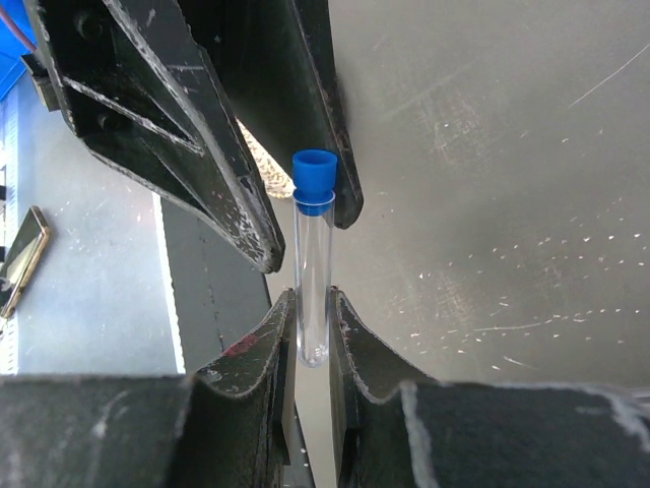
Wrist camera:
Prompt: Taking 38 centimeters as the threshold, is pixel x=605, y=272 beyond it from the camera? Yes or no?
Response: no

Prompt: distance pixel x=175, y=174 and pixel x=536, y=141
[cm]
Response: approximately 23 centimeters

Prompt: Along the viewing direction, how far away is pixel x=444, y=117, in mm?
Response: approximately 292 millimeters

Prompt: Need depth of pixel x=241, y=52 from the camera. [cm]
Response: approximately 13 centimeters

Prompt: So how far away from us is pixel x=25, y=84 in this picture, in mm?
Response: approximately 735 millimeters

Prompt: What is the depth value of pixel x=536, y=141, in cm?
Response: approximately 26 centimeters

